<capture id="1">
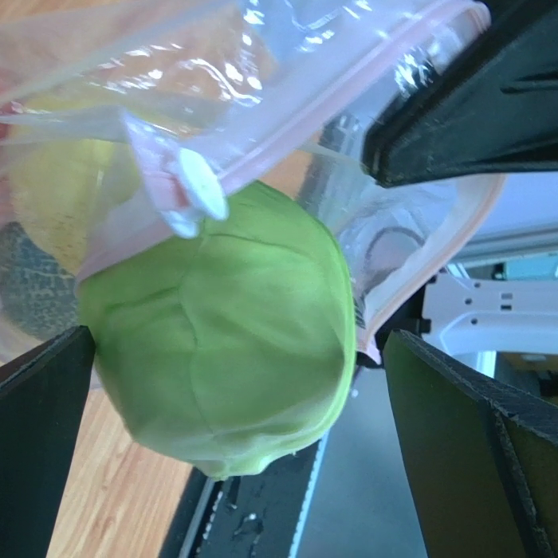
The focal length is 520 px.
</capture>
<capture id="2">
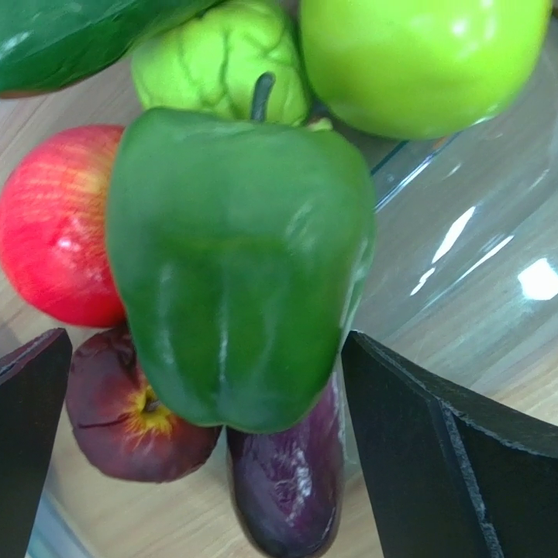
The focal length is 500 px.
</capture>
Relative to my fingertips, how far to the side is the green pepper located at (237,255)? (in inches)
Right 0.3 inches.
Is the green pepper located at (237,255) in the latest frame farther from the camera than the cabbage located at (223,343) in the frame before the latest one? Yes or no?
No.
